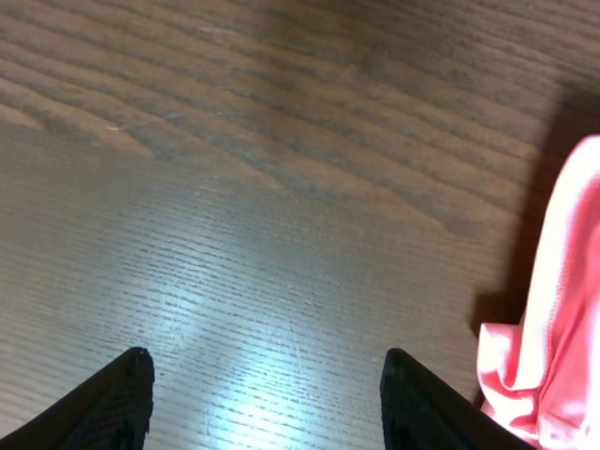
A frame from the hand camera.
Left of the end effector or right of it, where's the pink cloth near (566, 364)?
right
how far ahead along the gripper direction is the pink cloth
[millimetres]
approx. 67 mm
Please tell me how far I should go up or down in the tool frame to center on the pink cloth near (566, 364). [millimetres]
down 66 mm
